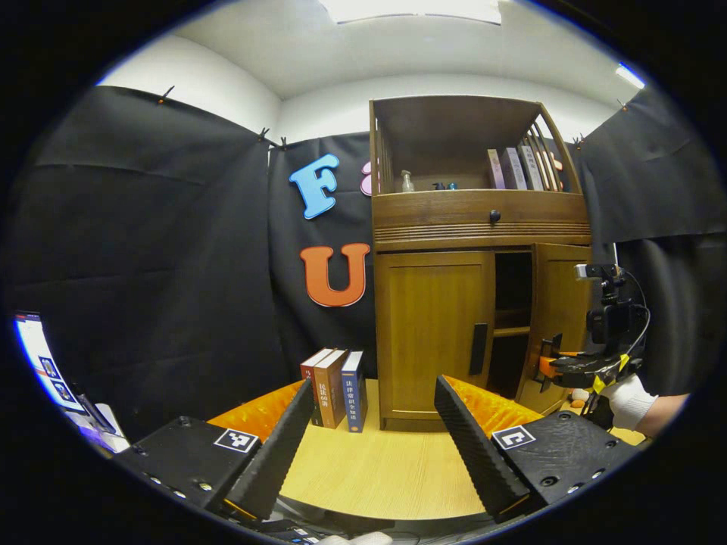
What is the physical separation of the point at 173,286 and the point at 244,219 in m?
0.45

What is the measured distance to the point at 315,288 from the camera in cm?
104.5

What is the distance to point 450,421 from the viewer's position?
10.6 cm

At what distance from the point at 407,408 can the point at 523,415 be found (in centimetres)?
56.3

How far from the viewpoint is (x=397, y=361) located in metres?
0.53

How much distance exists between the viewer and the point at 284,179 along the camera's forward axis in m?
1.07

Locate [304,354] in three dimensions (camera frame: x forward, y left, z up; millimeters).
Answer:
(1077, 289, -445)

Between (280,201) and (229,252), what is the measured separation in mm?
380

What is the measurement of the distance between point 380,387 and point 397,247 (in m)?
0.39

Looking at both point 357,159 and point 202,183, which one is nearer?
point 202,183

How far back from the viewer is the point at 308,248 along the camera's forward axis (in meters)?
1.05

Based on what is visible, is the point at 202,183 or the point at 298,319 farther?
the point at 298,319

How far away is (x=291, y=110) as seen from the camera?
141.4 centimetres

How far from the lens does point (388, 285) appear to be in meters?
0.53

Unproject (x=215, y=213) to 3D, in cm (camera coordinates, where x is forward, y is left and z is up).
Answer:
(79.2, 57.9, 26.2)

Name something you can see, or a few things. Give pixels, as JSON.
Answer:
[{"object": "tabletop", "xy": [382, 470]}]

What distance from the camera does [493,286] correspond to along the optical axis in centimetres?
46.6

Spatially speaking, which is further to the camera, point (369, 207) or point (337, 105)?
point (337, 105)
